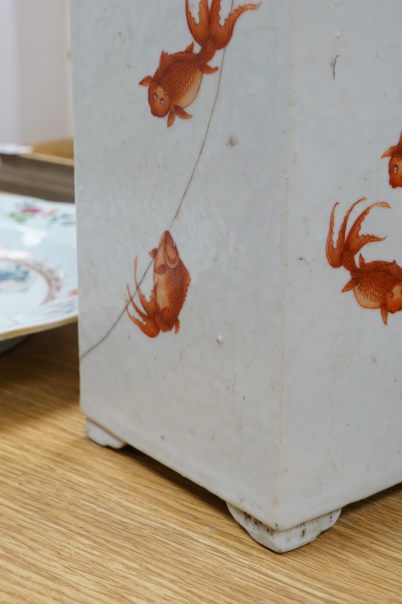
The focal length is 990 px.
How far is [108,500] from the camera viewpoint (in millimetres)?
436

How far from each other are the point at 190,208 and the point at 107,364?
102 mm

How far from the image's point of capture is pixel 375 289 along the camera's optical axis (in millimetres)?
392

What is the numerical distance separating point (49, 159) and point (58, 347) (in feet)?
0.72

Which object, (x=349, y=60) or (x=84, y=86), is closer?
(x=349, y=60)

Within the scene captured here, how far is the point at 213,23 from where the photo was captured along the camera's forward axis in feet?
1.18

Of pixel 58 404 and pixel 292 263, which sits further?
pixel 58 404

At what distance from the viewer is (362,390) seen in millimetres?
400

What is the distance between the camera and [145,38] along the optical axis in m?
0.39

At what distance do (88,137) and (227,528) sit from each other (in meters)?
0.18

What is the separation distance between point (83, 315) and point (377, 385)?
0.14 meters

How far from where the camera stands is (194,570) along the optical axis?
39 cm

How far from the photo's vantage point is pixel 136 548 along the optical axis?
1.31 feet

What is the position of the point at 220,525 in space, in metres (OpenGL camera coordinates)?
(0.01, -0.09, -0.42)

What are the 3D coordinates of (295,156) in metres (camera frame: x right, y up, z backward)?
(0.03, 0.05, -0.35)

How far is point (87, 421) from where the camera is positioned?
49 cm

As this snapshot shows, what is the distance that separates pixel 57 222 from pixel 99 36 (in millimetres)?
296

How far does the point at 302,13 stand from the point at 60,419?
10.3 inches

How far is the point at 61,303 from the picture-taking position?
556mm

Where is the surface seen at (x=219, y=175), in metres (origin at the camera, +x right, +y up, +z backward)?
(0.01, 0.05, -0.37)

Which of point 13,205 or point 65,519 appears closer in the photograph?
point 65,519

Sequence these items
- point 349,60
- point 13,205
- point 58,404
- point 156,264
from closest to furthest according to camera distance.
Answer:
1. point 349,60
2. point 156,264
3. point 58,404
4. point 13,205

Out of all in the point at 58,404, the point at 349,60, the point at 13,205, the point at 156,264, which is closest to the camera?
the point at 349,60
